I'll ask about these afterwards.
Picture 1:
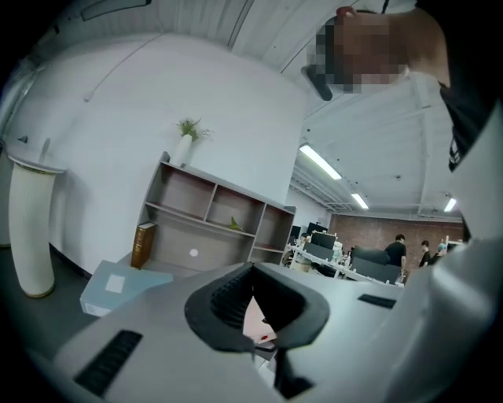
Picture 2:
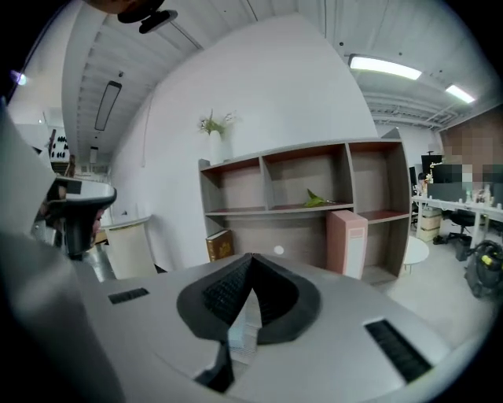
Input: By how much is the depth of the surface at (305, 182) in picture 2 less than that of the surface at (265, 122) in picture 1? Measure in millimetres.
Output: 359
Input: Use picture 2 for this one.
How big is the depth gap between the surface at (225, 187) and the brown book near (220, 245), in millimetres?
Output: 101
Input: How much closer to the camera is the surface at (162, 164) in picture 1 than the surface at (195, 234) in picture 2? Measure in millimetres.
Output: 269
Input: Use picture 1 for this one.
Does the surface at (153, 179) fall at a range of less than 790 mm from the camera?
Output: yes
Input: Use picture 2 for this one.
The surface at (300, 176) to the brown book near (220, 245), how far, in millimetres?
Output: 498
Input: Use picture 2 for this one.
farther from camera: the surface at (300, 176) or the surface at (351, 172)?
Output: surface at (300, 176)
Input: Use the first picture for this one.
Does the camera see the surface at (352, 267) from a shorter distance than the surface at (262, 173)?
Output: no
